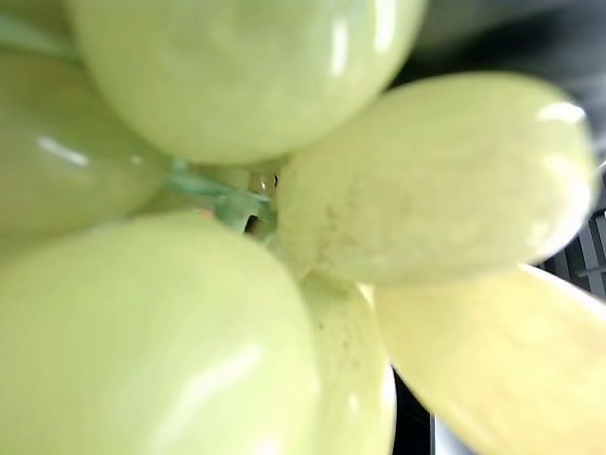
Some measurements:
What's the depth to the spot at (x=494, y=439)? 2.7 inches.
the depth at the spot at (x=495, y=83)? I'd say 2.1 inches.
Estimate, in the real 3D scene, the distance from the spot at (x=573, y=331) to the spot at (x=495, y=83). 2.2 inches
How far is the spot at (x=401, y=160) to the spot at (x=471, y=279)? I'd say 1.2 inches.
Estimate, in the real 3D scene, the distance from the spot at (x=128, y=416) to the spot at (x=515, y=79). About 3.4 inches apart.
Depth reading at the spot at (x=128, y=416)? Close to 1.8 inches.
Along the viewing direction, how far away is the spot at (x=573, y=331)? Around 2.6 inches.
